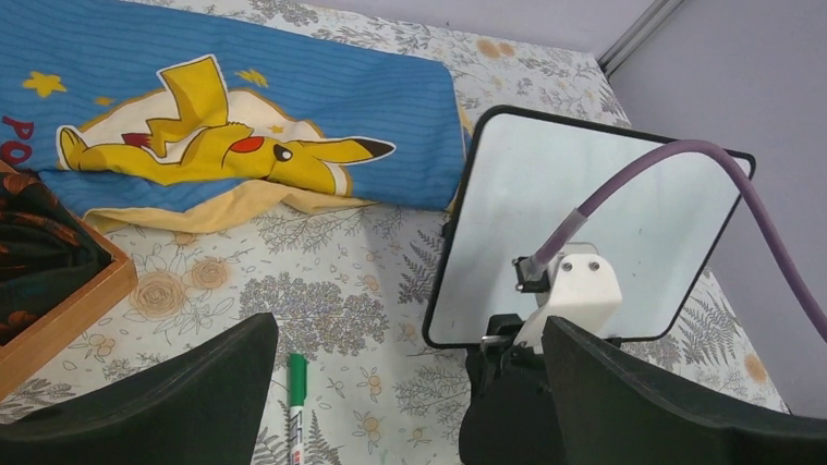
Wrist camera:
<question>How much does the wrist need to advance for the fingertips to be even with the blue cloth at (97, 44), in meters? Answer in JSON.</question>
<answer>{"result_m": 0.339}</answer>
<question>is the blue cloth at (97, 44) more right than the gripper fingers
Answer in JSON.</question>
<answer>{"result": false}</answer>
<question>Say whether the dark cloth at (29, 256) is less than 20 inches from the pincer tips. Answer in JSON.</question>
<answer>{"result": true}</answer>
